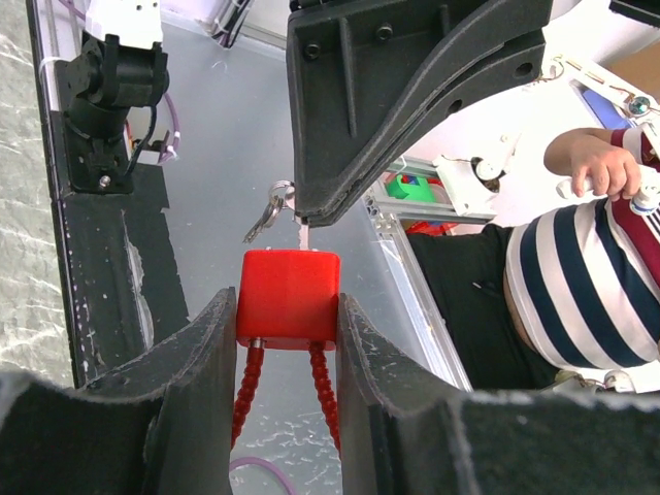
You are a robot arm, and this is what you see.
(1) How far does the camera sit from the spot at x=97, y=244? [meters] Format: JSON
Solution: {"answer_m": 0.482}
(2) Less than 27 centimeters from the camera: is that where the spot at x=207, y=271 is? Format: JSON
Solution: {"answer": false}
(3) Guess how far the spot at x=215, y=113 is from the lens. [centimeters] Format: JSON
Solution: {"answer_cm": 70.1}
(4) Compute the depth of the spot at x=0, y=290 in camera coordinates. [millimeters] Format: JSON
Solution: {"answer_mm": 405}
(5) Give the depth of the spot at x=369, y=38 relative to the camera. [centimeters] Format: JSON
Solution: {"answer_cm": 18.1}
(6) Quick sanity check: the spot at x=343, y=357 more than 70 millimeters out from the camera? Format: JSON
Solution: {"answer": true}
